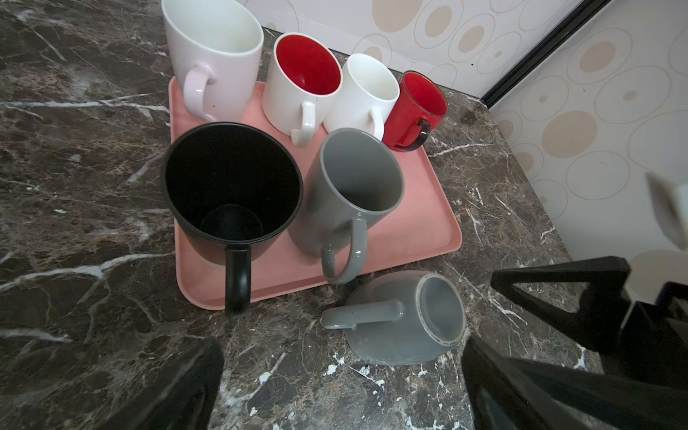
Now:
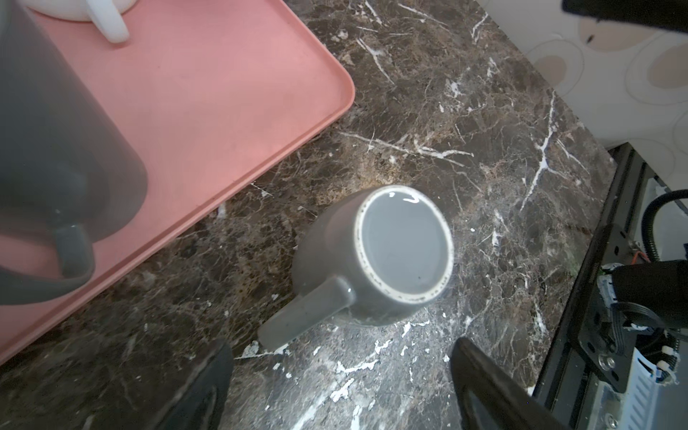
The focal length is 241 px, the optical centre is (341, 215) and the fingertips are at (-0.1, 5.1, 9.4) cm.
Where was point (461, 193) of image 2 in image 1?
[513, 347]
